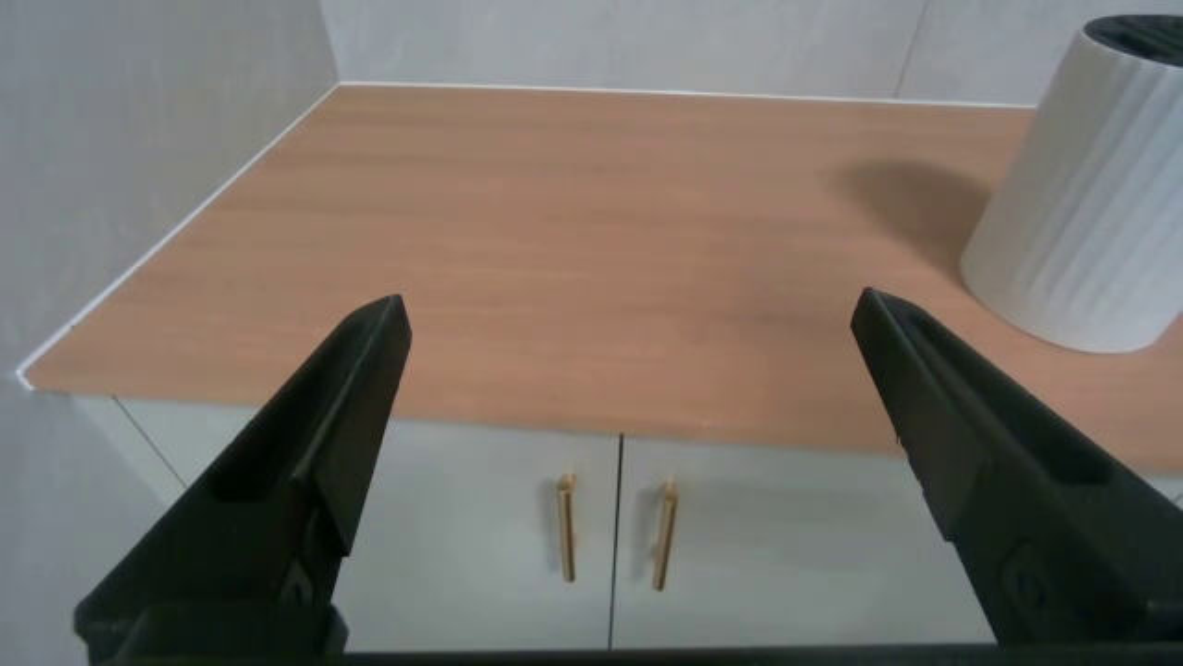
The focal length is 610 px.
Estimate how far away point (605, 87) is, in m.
0.813
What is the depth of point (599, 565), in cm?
56.5
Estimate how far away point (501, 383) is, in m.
0.405
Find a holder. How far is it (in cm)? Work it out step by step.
Location: (1091, 185)
Opposite edges: (1072, 39), (1072, 348)
Apparent size = 348 - 39 = 309 px
Actual size ≈ 21.5 cm
Distance = focal length × actual size / apparent size = 610 × 21.5 / 309 = 42.4 cm
